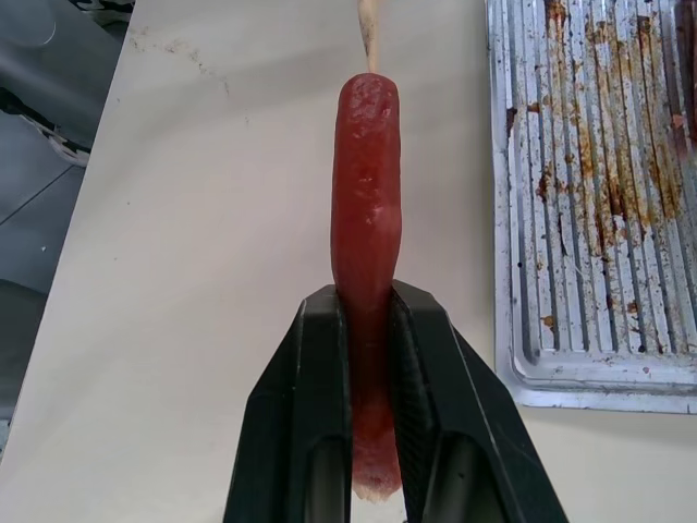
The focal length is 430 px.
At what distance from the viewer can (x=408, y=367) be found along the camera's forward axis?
6.7 cm

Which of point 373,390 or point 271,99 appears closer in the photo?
point 373,390

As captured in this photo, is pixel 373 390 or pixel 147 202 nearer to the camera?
pixel 373 390

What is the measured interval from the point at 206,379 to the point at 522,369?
5.12 inches

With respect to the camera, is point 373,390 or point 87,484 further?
point 87,484

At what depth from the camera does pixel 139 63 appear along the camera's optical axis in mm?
198

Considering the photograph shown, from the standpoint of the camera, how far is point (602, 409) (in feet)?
0.576

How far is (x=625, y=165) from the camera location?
0.665 ft

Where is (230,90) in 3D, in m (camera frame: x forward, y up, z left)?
(0.200, 0.080, 0.053)

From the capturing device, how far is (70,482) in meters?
0.161

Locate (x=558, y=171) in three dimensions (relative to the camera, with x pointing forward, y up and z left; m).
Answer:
(0.199, 0.042, -0.100)

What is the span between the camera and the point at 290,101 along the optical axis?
20.1 cm

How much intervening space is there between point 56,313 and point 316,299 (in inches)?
5.71

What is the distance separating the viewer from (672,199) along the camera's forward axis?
201 mm

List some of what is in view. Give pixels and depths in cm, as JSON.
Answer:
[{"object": "short glossy red sausage", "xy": [366, 206], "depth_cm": 8.3}]

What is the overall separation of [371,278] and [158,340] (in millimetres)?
126

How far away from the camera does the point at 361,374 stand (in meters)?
0.084

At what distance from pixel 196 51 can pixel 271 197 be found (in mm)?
83
